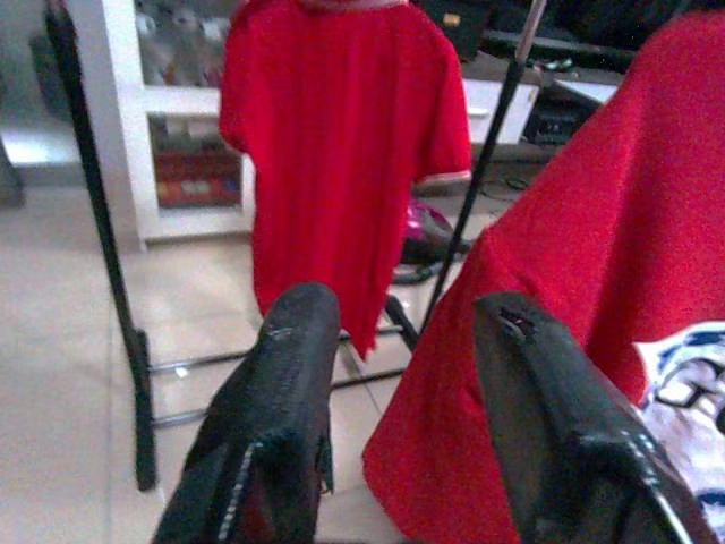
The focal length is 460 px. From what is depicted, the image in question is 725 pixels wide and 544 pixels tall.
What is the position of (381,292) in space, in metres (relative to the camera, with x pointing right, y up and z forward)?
(0.026, -0.038, 0.795)

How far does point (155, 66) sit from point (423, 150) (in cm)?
70.4

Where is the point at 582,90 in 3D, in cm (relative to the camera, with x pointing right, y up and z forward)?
(40.0, 33.4, 84.3)

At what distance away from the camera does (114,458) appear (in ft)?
2.61

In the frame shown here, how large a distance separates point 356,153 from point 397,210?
0.11m

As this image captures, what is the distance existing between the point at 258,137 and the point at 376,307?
34.5 cm

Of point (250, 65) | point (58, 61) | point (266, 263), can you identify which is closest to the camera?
point (58, 61)

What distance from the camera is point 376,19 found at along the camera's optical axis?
0.61 m

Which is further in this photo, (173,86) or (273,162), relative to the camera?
(173,86)

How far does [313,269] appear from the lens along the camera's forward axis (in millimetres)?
833

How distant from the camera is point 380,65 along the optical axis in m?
0.64

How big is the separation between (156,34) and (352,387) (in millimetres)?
885

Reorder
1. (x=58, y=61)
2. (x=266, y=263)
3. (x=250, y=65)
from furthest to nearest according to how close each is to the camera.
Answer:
(x=266, y=263) > (x=250, y=65) > (x=58, y=61)

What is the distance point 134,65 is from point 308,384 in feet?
3.64

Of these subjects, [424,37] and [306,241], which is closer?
[424,37]

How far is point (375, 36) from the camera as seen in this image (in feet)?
2.03

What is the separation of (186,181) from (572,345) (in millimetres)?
1275

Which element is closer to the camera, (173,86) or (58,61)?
(58,61)

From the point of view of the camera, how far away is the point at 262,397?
63 mm

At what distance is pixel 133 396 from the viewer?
2.915 ft

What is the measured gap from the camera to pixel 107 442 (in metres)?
0.81

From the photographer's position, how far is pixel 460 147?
2.116ft

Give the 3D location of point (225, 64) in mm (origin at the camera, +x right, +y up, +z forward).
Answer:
(-218, 324, 715)
